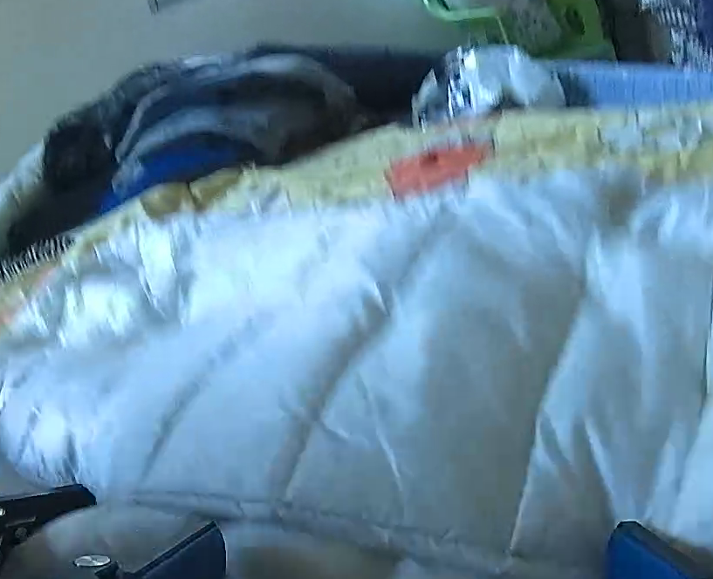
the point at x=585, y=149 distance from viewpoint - 474 millimetres.
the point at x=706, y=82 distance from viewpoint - 559 millimetres.
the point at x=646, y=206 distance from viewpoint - 250 millimetres.
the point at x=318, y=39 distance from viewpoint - 2125 millimetres.
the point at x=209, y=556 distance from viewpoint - 120 millimetres.
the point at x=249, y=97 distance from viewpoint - 706 millimetres.
